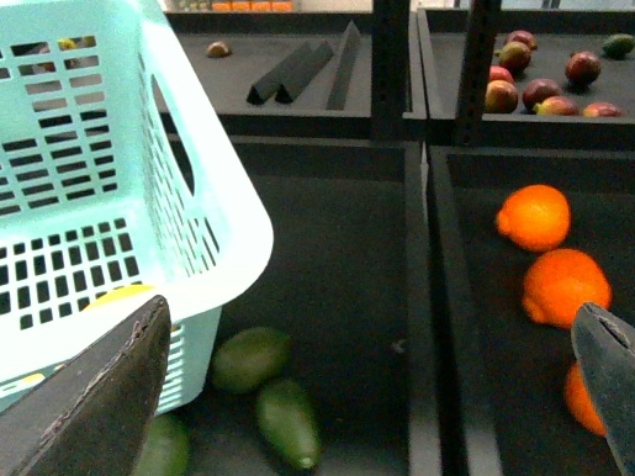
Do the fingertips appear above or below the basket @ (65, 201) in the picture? below
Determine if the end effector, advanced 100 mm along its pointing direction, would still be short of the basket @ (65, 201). yes
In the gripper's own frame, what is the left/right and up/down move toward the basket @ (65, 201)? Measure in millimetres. left 245 mm and down 144 mm
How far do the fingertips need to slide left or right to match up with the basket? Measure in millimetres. left 245 mm
